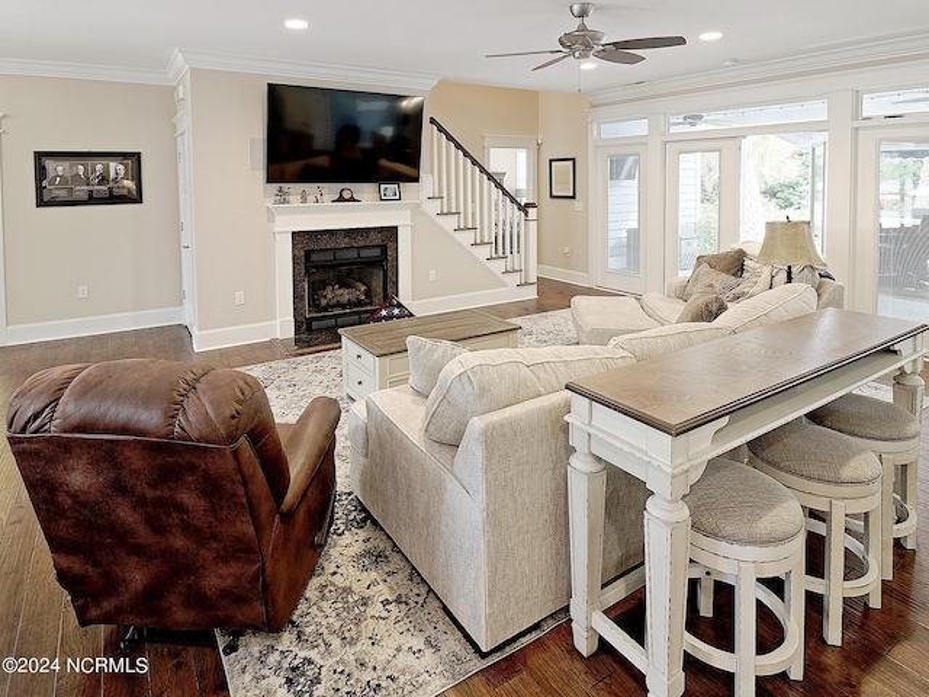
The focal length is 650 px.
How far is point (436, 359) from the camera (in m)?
2.47
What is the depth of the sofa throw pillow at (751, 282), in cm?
483.6
